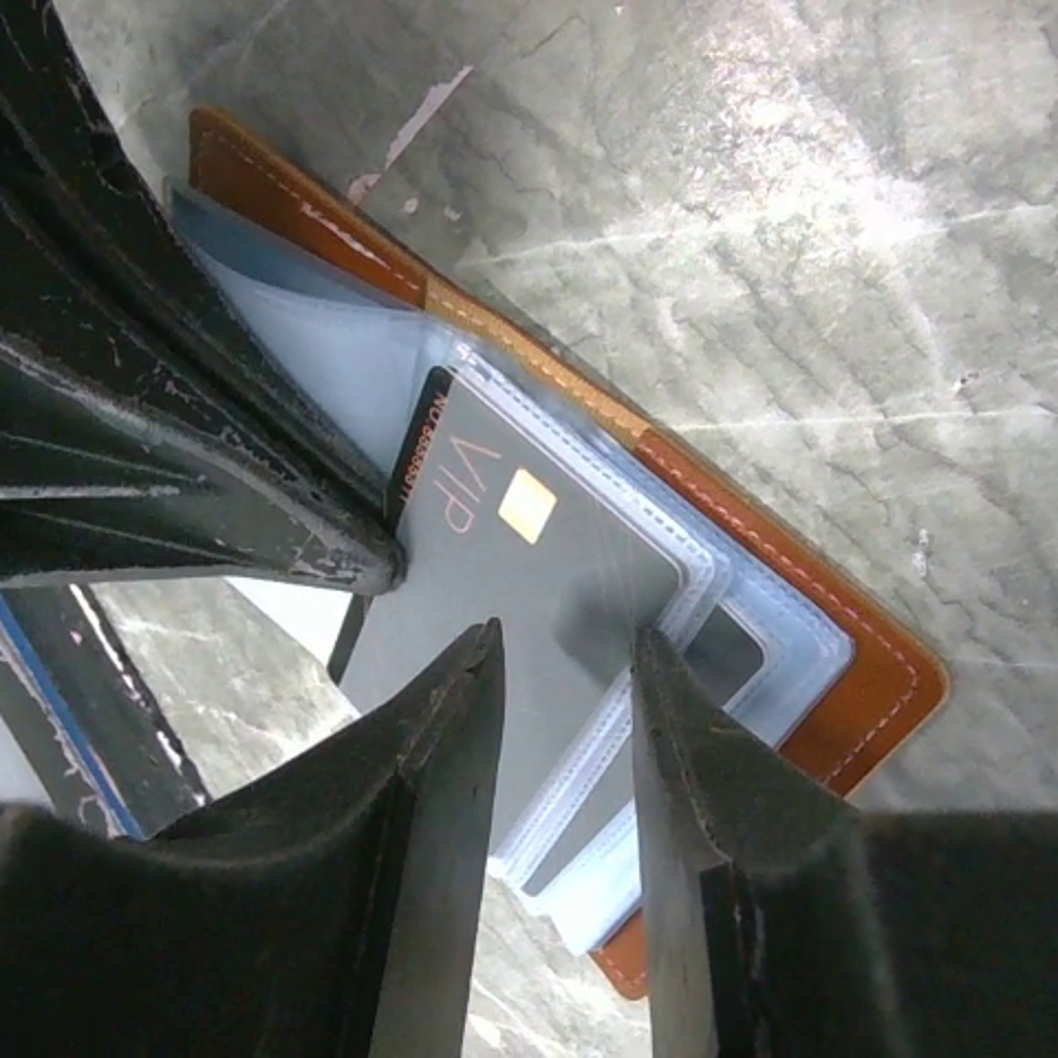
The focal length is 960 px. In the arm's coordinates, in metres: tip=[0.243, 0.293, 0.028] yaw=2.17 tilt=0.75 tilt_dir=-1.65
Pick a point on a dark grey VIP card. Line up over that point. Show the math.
Dark grey VIP card: pixel (525, 556)
Spot straight below the gripper: (608, 613)
Error right in the image ~ -0.016 m
Error up in the image ~ 0.006 m
Image right, in the arm's axes = (cos(yaw), sin(yaw)) = (cos(2.17), sin(2.17)) = (-0.564, 0.826)
Image up, in the arm's axes = (-sin(yaw), cos(yaw)) = (-0.826, -0.564)
Move = error right * image right + error up * image up = -0.016 * (-0.564, 0.826) + 0.006 * (-0.826, -0.564) = (0.004, -0.017) m
Goal = tip + move = (0.243, 0.293) + (0.004, -0.017) = (0.247, 0.276) m
Distance to move = sqrt(0.004**2 + (-0.017)**2) = 0.017 m
Lined up before moving (within 0.02 m)? 0.017 < 0.02, so yes
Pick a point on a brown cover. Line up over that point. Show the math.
Brown cover: pixel (882, 695)
Spot straight below the gripper: (608, 613)
Error right in the image ~ 0.045 m
Error up in the image ~ -0.002 m
Image right, in the arm's axes = (cos(yaw), sin(yaw)) = (cos(2.17), sin(2.17)) = (-0.564, 0.826)
Image up, in the arm's axes = (-sin(yaw), cos(yaw)) = (-0.826, -0.564)
Move = error right * image right + error up * image up = 0.045 * (-0.564, 0.826) + (-0.002) * (-0.826, -0.564) = (-0.024, 0.038) m
Goal = tip + move = (0.243, 0.293) + (-0.024, 0.038) = (0.219, 0.331) m
Distance to move = sqrt((-0.024)**2 + 0.038**2) = 0.045 m
Lined up before moving (within 0.02 m)? 0.045 >= 0.02, so no
